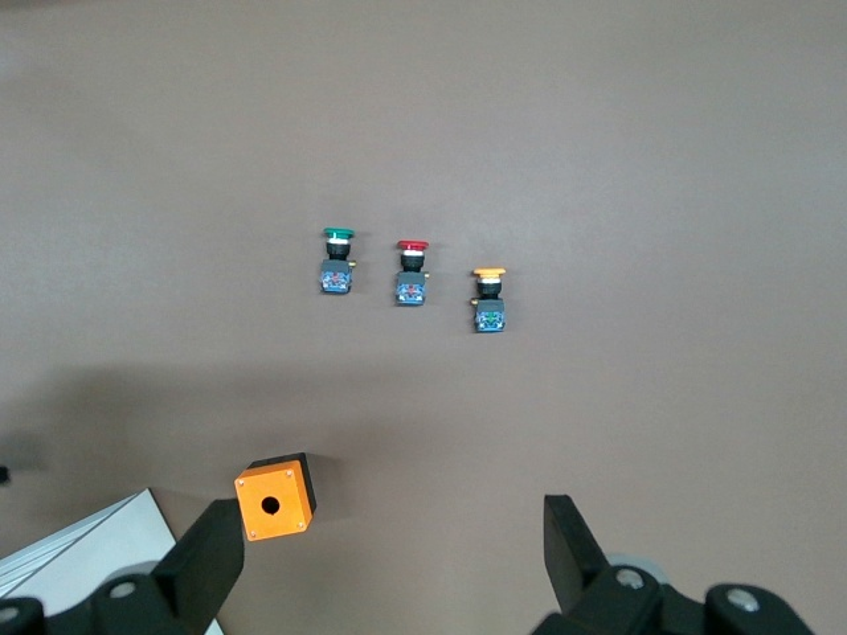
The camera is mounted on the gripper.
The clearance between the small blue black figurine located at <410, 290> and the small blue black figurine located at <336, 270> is 5.3 cm.
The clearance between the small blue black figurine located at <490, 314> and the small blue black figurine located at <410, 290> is 5.7 cm.
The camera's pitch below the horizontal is 86 deg.
